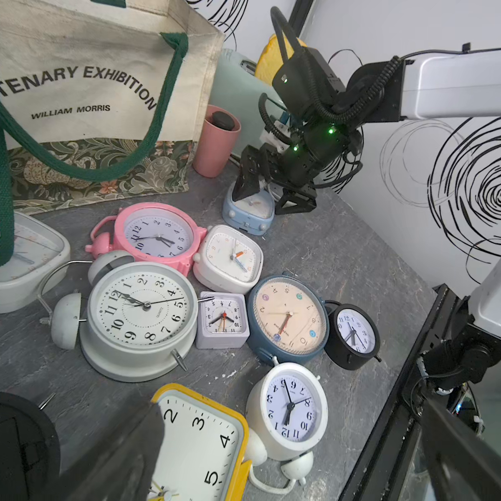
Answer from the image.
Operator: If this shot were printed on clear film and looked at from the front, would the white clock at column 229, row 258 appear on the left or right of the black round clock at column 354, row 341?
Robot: Left
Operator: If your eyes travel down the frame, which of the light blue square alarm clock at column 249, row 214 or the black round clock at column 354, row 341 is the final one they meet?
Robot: The black round clock
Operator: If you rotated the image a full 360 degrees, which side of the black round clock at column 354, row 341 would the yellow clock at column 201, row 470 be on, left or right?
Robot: Left
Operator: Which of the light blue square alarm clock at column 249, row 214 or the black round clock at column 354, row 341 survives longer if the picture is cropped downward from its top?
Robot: The black round clock
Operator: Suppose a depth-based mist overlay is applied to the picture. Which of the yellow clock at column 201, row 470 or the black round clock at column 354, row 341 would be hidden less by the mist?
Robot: The yellow clock
